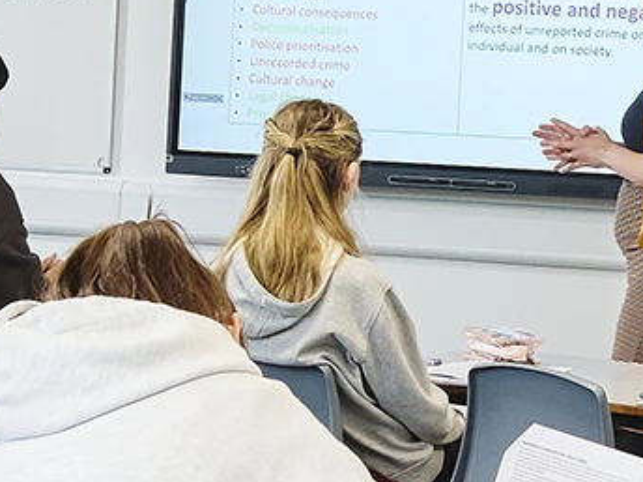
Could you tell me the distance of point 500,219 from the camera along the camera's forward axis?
211 inches

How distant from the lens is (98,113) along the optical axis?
5.64 meters

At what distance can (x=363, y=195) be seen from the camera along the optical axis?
5.45m

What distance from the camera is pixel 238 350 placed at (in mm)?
1659

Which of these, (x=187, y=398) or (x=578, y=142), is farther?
(x=578, y=142)

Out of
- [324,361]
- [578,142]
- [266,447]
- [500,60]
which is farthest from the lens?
[500,60]

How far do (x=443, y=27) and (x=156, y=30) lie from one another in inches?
36.6

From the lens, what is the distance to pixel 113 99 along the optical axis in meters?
5.63

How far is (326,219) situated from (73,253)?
5.11ft

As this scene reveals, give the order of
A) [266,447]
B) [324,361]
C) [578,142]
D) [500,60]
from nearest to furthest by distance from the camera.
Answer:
[266,447] < [324,361] < [578,142] < [500,60]

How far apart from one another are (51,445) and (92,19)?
13.7 feet

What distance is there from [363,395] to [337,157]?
1.47ft

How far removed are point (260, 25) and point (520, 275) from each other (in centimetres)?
110

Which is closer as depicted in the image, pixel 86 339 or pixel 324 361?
pixel 86 339

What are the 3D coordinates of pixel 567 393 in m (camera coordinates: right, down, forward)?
(0.42, 0.26, 3.07)

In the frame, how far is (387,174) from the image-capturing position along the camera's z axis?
5.39 meters

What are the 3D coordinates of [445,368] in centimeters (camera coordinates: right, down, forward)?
(28, 28, 394)

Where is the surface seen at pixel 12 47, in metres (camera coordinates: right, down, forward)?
(-1.00, -0.62, 5.67)

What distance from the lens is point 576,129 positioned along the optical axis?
4.75 m

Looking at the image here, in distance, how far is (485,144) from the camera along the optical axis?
534 centimetres

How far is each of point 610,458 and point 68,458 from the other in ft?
2.27

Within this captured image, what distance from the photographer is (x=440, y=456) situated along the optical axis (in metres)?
3.49

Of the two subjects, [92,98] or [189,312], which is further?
[92,98]
